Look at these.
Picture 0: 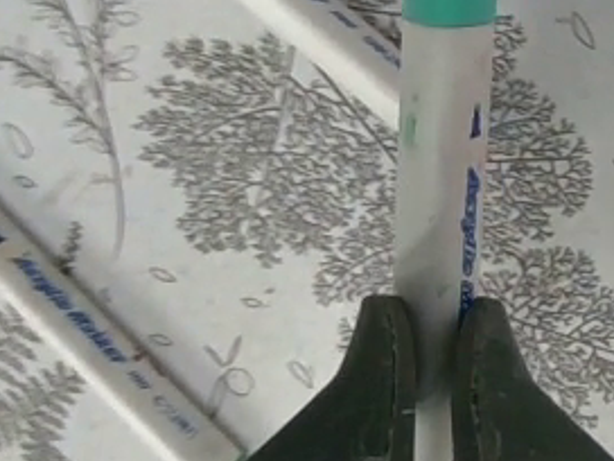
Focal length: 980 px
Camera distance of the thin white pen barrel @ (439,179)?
approximately 5.2 in
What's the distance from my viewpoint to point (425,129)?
approximately 5.2 in
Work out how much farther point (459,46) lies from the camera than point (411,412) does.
approximately 1.2 in
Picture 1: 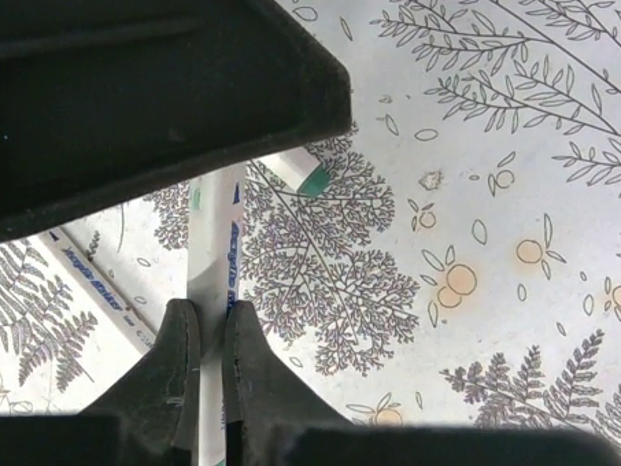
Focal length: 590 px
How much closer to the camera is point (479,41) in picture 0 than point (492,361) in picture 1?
3.8 in
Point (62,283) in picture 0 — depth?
approximately 9.0 in
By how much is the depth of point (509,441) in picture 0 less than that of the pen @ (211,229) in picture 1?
1.8 in
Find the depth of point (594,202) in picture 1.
approximately 8.4 in
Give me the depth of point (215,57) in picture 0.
approximately 8.3 in
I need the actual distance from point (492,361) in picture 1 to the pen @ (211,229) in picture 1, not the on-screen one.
approximately 5.3 in
